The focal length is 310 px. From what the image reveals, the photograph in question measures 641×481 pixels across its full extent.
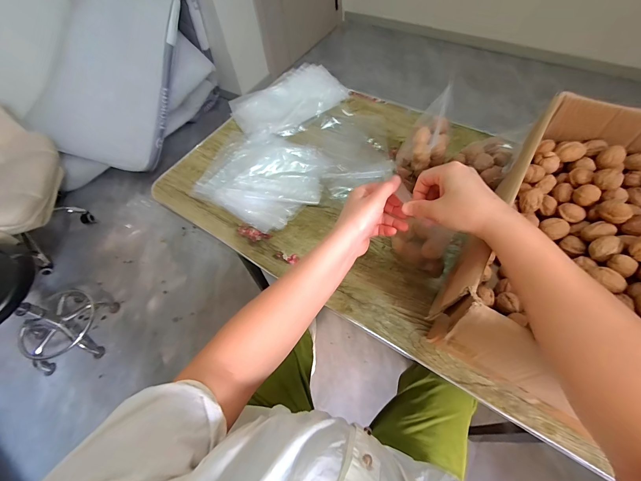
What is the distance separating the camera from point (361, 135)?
0.73 meters

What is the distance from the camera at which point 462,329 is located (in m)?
0.34

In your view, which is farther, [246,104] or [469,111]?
[469,111]

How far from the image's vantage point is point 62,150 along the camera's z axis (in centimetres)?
146.1

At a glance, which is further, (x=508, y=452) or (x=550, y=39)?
(x=550, y=39)

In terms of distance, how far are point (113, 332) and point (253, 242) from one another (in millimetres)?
1226

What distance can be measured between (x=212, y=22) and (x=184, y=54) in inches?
11.34

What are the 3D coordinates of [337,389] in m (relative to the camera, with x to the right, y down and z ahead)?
(0.064, 0.546, 1.118)

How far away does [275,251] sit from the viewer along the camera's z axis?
58.3 centimetres

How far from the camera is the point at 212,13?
158.2 centimetres

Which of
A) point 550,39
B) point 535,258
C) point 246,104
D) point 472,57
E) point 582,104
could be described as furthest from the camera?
point 472,57

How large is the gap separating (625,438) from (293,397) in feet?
1.79

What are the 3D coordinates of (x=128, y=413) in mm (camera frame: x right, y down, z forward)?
(-172, 155, 273)

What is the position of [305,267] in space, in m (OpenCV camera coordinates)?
(-0.018, 0.034, 0.376)

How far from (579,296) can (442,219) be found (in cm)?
13.6

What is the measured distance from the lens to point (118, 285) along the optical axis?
4.889 ft

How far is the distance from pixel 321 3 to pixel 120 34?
1.30m

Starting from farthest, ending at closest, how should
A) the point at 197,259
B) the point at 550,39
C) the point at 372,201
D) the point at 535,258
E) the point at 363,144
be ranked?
the point at 550,39
the point at 197,259
the point at 363,144
the point at 372,201
the point at 535,258

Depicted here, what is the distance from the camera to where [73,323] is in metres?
1.31

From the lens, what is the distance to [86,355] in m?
1.39

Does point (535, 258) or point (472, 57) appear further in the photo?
point (472, 57)

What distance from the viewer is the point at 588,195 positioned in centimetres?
45.0

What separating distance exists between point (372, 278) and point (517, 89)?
2285mm
